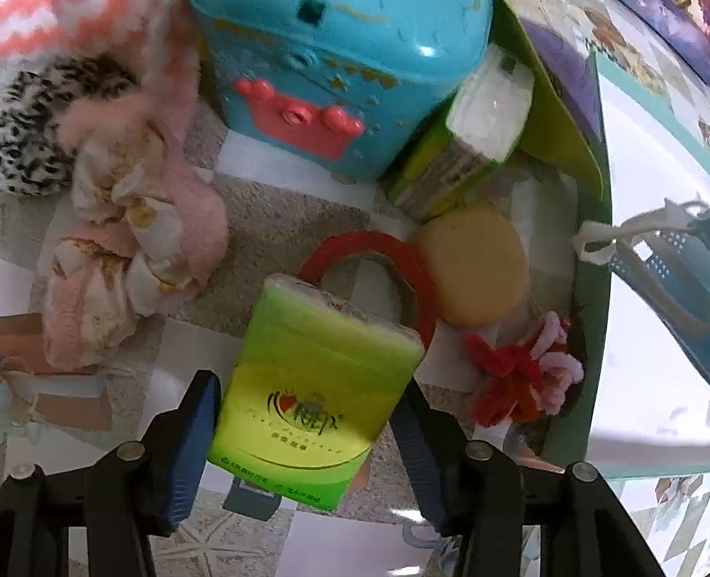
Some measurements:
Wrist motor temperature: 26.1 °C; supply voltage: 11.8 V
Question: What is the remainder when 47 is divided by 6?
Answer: The remainder is 5.

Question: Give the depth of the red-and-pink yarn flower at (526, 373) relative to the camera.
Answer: Approximately 14 cm

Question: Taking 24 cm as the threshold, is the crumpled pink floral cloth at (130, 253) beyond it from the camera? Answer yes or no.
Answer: No

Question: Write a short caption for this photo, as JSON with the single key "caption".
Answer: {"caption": "A gripper around a green and yellow pack on a cluttered, patterned surface"}

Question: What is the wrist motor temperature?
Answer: 26.1 °C

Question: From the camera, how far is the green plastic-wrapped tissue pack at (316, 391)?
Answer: Approximately 10 cm

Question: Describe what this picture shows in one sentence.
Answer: Two dark gripper fingers are on either side of a green and yellow wrapped pack, with scrunchies, a blue container with a red clasp, a round tan puff and other small items around it on a checkered surface.

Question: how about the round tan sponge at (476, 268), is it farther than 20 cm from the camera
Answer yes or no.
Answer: No

